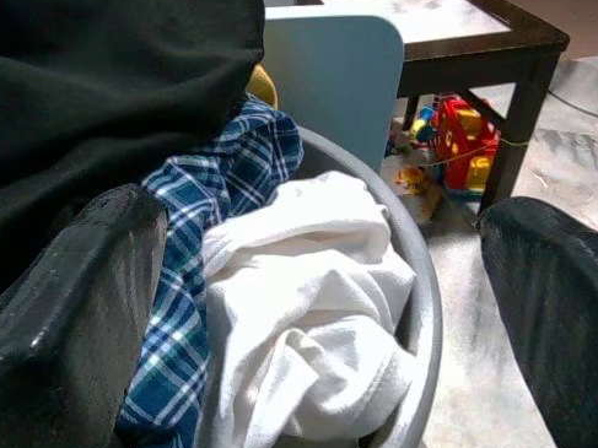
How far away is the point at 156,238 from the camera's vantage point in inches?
4.01

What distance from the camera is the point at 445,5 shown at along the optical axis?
0.927m

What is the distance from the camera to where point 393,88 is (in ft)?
1.380

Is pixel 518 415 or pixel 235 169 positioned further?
pixel 518 415

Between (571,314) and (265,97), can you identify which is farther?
(265,97)

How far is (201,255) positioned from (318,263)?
1.73 inches

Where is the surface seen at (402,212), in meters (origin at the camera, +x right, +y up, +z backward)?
(0.057, 0.006, -0.278)

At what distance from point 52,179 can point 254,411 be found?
100 mm

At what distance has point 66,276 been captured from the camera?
0.217 feet

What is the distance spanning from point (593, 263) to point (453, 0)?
101.0 centimetres

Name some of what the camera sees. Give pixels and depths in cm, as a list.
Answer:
- blue plaid shirt (214,203): 18.9 cm
- white cloth (303,284): 17.8 cm

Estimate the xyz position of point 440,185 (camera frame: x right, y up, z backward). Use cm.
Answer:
(31.7, 8.6, -112.5)

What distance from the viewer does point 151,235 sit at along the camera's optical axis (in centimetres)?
9.6

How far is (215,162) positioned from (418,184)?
97.9 centimetres

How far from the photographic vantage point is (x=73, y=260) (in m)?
0.069

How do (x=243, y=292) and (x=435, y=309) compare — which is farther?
(x=435, y=309)

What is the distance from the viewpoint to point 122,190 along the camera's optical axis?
0.318 ft

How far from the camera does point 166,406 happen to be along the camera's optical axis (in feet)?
0.468
